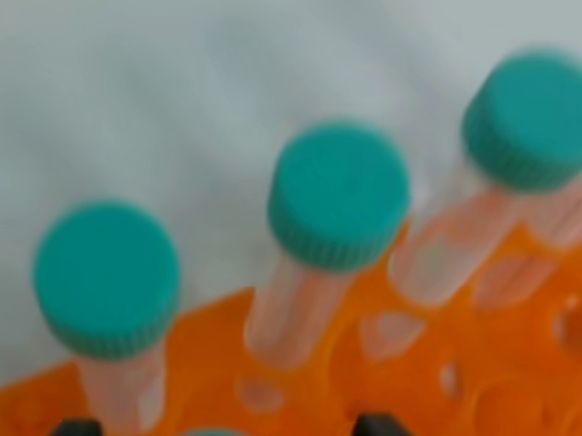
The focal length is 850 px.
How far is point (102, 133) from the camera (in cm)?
29.9
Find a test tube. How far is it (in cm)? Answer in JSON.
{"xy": [534, 123], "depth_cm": 15.1}
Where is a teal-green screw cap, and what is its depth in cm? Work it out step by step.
Position in the image: (108, 277)
Edges: (107, 202), (107, 359)
Apparent size = 359 - 202 = 157 px
True size: about 2.6 cm
Depth = focal length * true size / apparent size = 850 * 2.6 / 157 = 14.1 cm
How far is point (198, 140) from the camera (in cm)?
30.1
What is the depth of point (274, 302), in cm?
18.2
